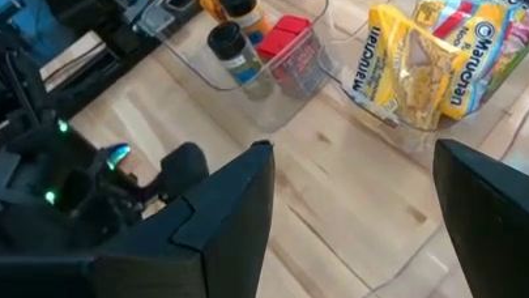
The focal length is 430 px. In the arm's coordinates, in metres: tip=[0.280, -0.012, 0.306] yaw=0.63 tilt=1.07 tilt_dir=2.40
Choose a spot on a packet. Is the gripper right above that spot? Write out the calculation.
Packet: at (408, 62)
Spot straight below the gripper: below the picture
Gap right in the picture ≈ -0.006 m
Gap up in the picture ≈ 0.226 m
Picture right, in the arm's axes = (cos(yaw), sin(yaw)) = (cos(0.63), sin(0.63)) = (0.808, 0.589)
Picture up, in the arm's axes = (-sin(yaw), cos(yaw)) = (-0.589, 0.808)
Move = gap right · picture right + gap up · picture up = -0.006 · (0.808, 0.589) + 0.226 · (-0.589, 0.808) = (-0.138, 0.179) m
Target = tip + move = (0.280, -0.012) + (-0.138, 0.179) = (0.142, 0.167) m
Distance to move = √((-0.138)² + 0.179²) = 0.226 m
Lined up (within 0.02 m)? 0.226 ≥ 0.02, so no
